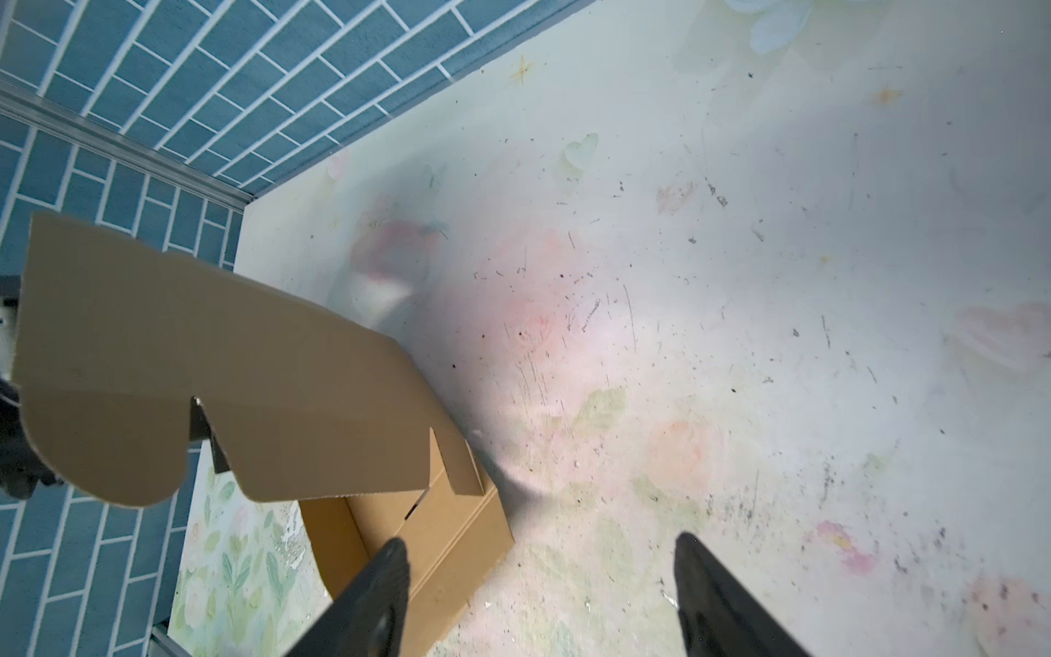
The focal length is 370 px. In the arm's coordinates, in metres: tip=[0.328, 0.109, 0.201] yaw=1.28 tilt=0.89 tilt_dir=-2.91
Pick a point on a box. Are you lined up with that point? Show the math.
Box: pixel (148, 334)
Where the gripper would land, going straight down: (678, 490)
Offset right in the image ≈ -0.199 m
Offset up in the image ≈ 0.078 m
Image right, in the arm's axes = (cos(yaw), sin(yaw)) = (cos(1.28), sin(1.28)) = (0.287, 0.958)
Image up, in the arm's axes = (-sin(yaw), cos(yaw)) = (-0.958, 0.287)
Move = offset right × image right + offset up × image up = -0.199 × (0.287, 0.958) + 0.078 × (-0.958, 0.287) = (-0.132, -0.168) m
New position = tip + move = (0.328, 0.109) + (-0.132, -0.168) = (0.196, -0.059) m
Distance to move = √((-0.132)² + (-0.168)²) = 0.214 m
Lined up (within 0.02 m)? 0.214 ≥ 0.02, so no
